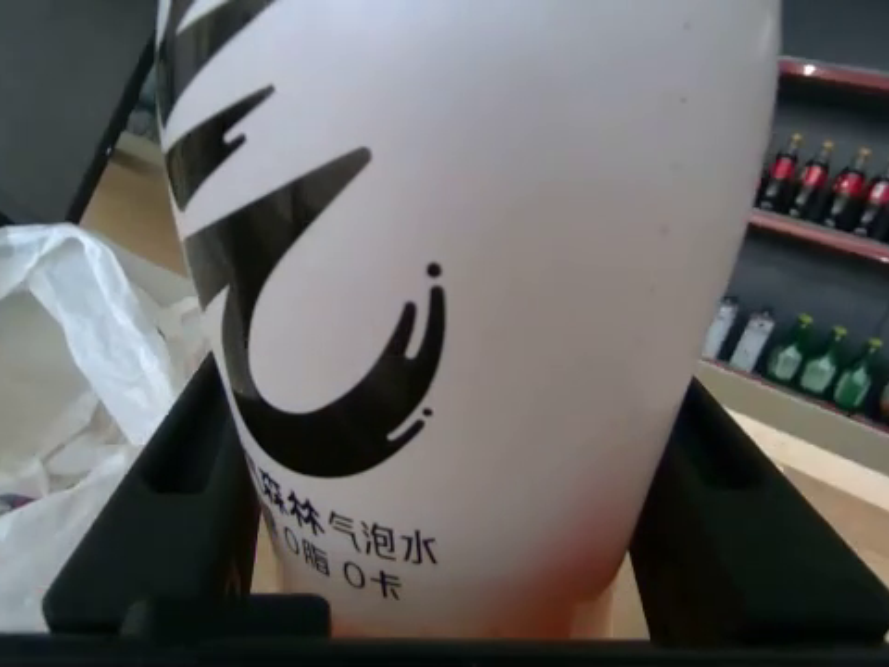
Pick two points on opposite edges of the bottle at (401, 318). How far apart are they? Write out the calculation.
Physical span ≈ 5.7 cm
Opposite edges: (208, 318), (706, 318)
Span in pixels = 706 − 208 = 498 px
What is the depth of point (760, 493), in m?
0.08
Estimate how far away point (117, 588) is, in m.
0.07
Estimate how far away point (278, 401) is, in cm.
7.0
